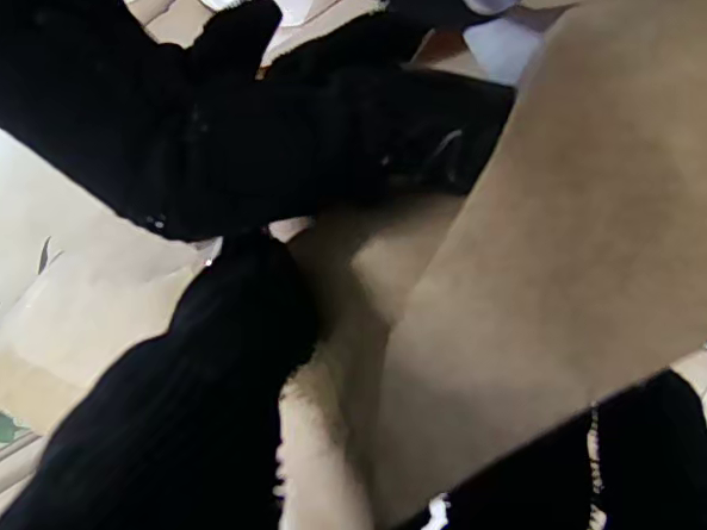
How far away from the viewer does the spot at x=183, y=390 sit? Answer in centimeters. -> Approximately 7.3 centimeters.
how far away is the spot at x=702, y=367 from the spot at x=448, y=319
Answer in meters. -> Approximately 0.434 meters.
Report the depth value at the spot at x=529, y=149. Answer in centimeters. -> Approximately 10.3 centimeters.
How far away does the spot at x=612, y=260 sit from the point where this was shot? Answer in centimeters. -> Approximately 9.8 centimeters.
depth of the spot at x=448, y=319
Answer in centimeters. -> Approximately 10.2 centimeters.
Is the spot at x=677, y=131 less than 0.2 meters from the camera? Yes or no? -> Yes.
